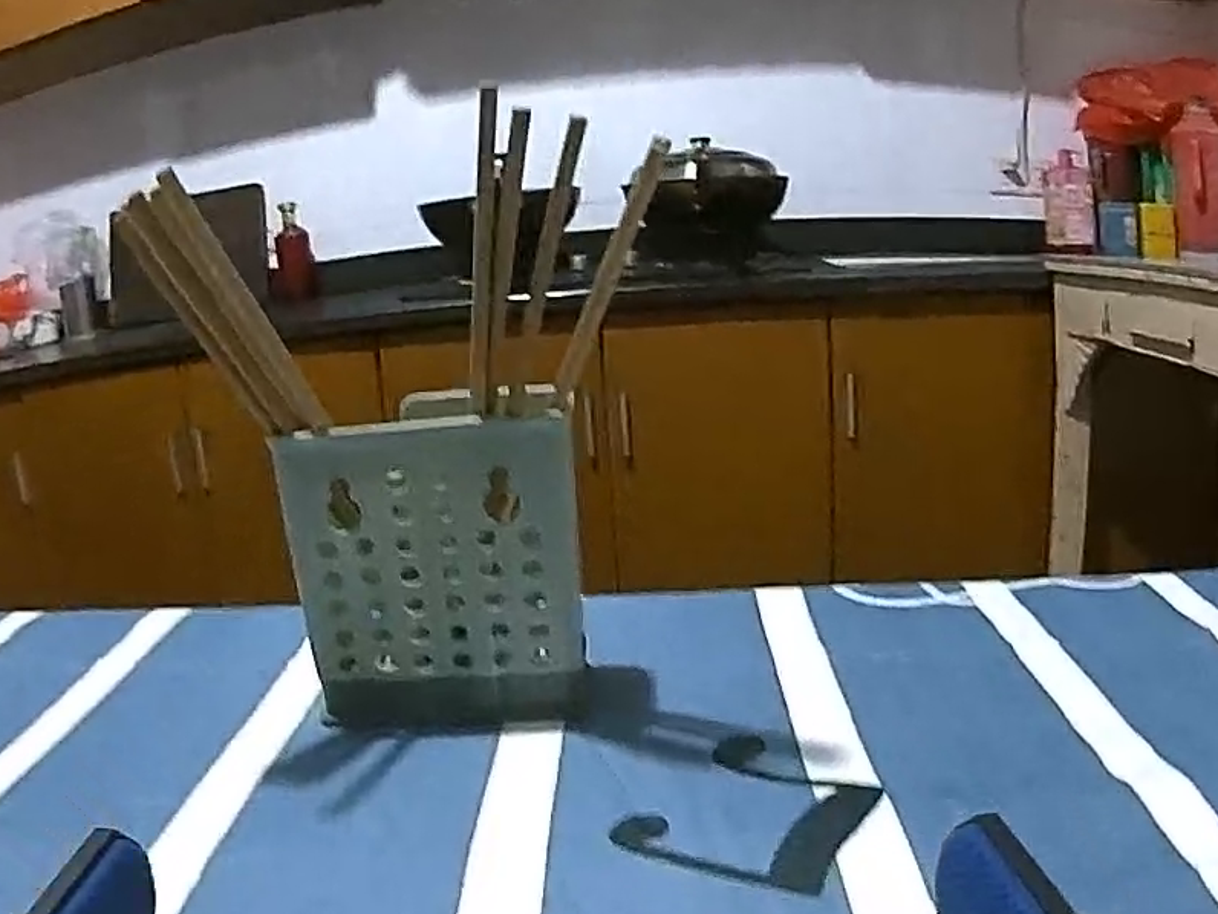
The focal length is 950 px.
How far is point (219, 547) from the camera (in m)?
1.708
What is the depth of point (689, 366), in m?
1.520
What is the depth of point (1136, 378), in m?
1.435
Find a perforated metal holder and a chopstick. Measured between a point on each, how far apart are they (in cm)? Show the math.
Perforated metal holder: at (435, 522), depth: about 40.5 cm
Chopstick: at (569, 383), depth: about 37.9 cm
Offset in the image plane: about 8.0 cm
Depth offset = 40.5 - 37.9 = 2.6 cm
Distance = sqrt(offset in the image plane^2 + depth offset^2) = sqrt(8.0^2 + 2.6^2) = 8.4 cm
